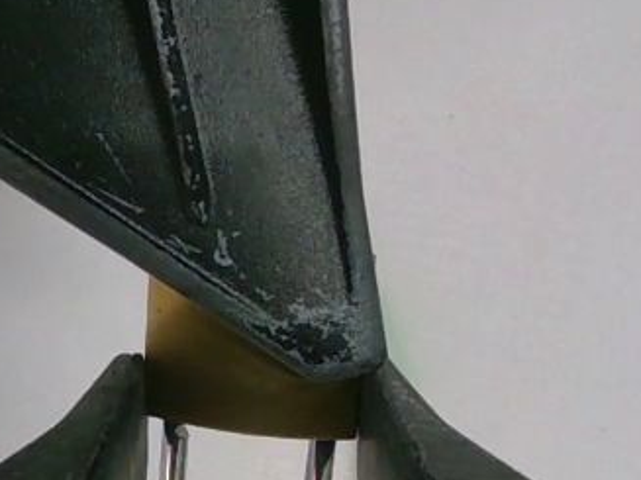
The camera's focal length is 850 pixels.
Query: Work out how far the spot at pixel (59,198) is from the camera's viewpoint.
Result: Estimated at 109 mm.
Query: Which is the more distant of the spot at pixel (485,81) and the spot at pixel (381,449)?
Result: The spot at pixel (485,81) is the farther one.
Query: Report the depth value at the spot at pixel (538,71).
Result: Its depth is about 290 mm.
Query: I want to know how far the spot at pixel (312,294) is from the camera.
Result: Close to 122 mm.
